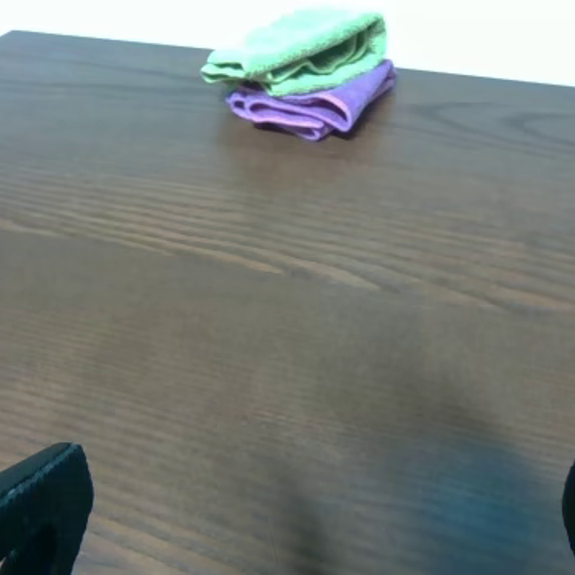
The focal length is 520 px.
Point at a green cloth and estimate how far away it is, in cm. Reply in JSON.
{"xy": [321, 47], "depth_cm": 43.9}
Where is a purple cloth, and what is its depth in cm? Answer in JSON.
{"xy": [310, 114], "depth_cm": 43.9}
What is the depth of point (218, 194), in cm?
39.8
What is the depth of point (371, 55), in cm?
47.9
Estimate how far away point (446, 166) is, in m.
0.428
